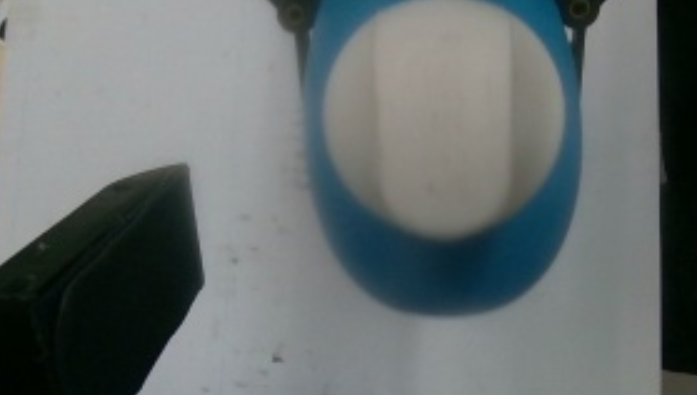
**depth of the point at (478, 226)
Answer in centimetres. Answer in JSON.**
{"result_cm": 7.6}

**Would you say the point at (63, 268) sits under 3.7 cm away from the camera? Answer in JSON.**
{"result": false}

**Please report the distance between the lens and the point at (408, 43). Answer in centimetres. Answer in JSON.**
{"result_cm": 7.5}

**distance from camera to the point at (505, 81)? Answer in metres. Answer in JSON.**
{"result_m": 0.072}

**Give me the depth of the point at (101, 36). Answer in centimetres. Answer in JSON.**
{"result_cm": 44.2}

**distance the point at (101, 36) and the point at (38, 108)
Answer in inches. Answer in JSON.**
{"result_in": 3.0}

